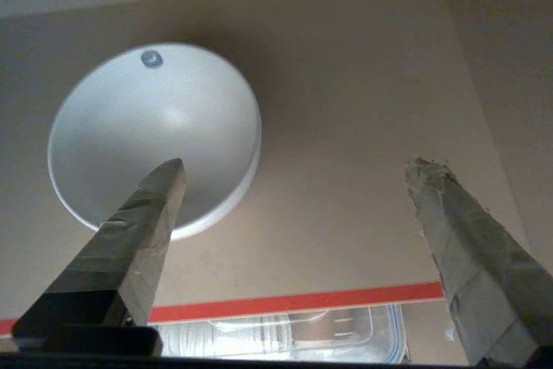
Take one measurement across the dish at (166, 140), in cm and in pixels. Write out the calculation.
Actual size ≈ 11.7 cm
Endpoints: (51, 126), (259, 152)
Size in the image = √((259 − 51)² + (152 − 126)²) = 210 px
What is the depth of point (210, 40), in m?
0.265
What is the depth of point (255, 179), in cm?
22.6
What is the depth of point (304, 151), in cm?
23.0
